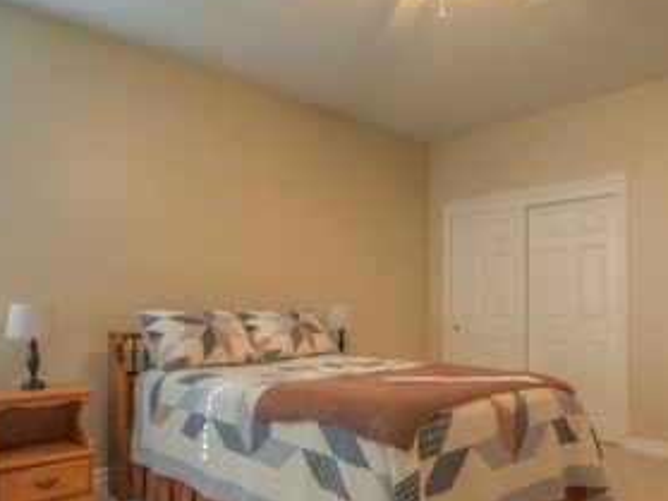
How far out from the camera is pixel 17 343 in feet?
10.0

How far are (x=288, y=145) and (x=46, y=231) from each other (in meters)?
1.94

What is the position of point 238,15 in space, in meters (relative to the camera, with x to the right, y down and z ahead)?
(-0.54, -1.25, 3.35)

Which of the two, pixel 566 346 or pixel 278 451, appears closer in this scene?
pixel 278 451

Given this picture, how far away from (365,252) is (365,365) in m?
1.94

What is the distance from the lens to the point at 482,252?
522 centimetres

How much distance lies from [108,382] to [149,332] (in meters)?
0.51

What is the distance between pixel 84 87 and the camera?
11.4ft

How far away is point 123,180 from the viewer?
11.7 feet

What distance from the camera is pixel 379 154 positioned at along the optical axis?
5273 mm

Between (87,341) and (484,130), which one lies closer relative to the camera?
(87,341)

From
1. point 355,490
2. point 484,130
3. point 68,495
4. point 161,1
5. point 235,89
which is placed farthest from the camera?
point 484,130

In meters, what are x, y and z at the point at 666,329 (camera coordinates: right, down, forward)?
(2.35, 0.59, 4.08)

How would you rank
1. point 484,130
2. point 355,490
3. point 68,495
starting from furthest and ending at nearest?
point 484,130, point 68,495, point 355,490

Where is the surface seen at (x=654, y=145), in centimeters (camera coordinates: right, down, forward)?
(227, -70, 427)

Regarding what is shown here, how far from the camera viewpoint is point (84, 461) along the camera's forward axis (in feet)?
8.96

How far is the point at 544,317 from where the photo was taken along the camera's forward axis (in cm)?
476

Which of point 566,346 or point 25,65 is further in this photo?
point 566,346

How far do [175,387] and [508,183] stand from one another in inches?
136

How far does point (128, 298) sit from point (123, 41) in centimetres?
156

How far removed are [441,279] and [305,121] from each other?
1972 mm

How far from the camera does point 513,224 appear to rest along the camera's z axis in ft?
16.5

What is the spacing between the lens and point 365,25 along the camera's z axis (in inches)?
135
